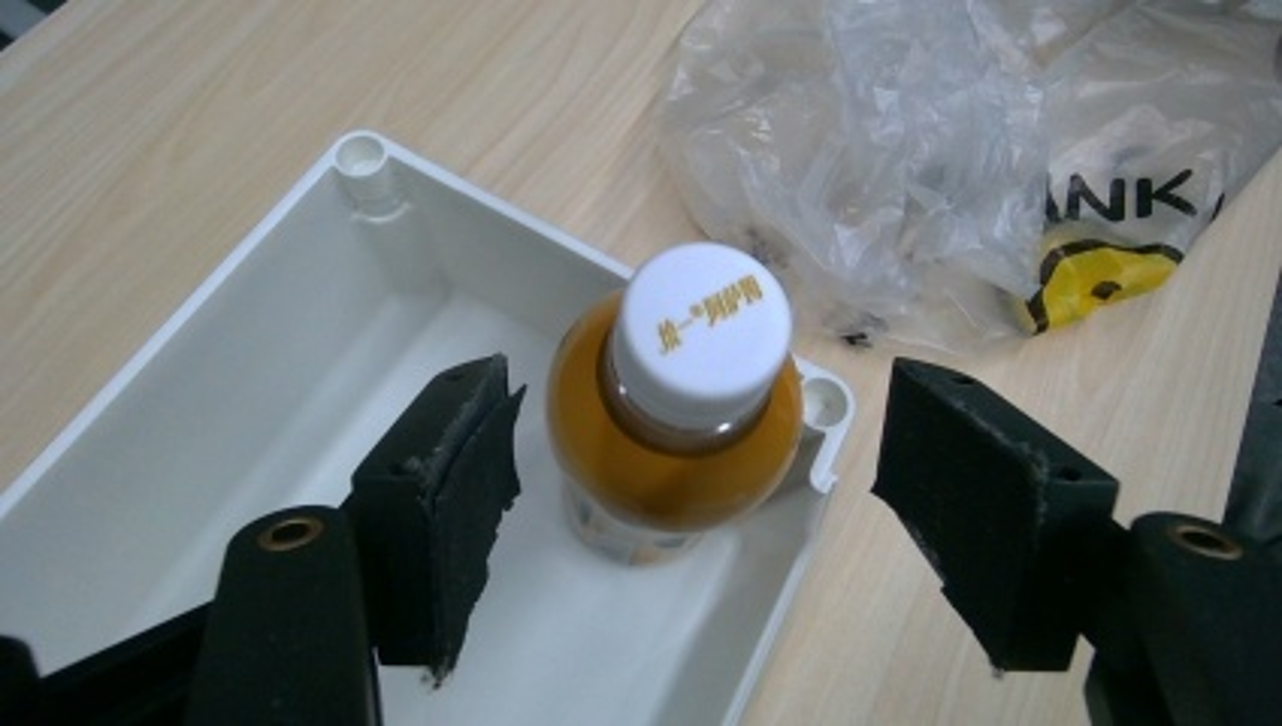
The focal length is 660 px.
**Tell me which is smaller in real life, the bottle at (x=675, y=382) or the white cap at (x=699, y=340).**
The white cap

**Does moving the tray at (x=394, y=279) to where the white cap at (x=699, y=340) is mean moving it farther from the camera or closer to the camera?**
Closer

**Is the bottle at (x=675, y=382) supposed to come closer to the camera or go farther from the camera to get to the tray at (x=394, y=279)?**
Farther

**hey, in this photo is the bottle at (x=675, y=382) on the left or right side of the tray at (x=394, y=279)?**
Right

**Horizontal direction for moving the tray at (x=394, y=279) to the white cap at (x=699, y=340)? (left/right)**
Right

